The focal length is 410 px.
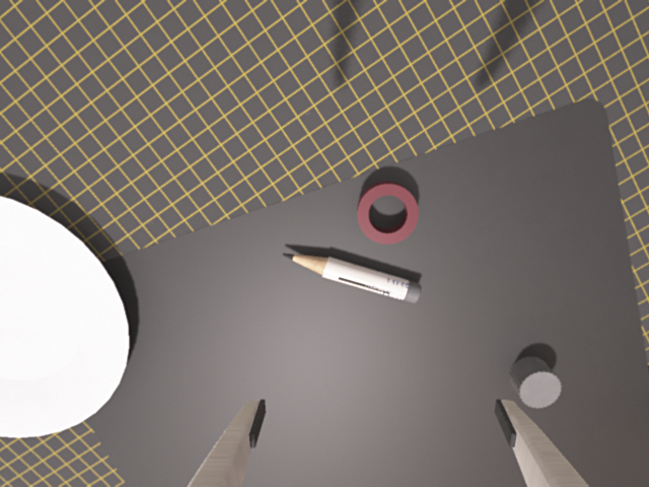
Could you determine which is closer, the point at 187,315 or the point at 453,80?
the point at 453,80

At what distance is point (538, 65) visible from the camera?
309mm

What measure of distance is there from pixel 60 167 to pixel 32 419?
23.6 centimetres

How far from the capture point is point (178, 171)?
0.353 meters

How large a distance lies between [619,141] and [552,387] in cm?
22.2

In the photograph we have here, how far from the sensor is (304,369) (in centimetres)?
39.4

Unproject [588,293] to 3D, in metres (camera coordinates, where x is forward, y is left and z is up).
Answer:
(0.354, -0.243, -0.046)

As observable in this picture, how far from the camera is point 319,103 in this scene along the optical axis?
330 millimetres

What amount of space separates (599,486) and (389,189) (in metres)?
0.396

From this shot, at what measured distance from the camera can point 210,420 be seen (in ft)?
1.365

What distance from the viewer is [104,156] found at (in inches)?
13.95

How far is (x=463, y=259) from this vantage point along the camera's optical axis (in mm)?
354

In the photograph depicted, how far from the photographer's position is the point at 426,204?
344mm

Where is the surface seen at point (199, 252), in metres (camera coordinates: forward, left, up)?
(0.370, 0.108, -0.008)

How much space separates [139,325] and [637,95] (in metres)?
0.473
